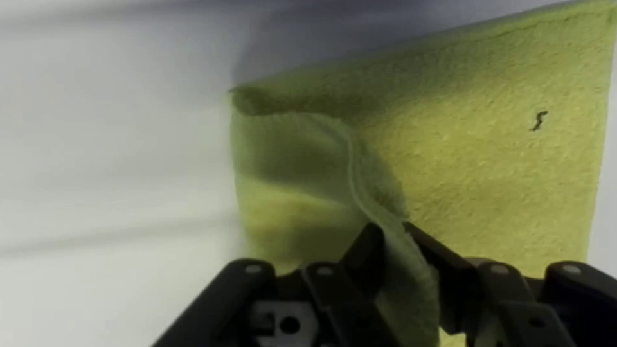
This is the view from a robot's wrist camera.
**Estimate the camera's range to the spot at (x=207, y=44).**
The camera is 17.9 cm from the spot at (x=207, y=44).

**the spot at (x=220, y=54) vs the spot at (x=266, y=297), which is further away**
The spot at (x=220, y=54), it's more distant.

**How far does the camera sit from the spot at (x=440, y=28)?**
I'd estimate 18.8 cm.

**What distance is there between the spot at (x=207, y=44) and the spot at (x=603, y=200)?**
Close to 20.1 cm.

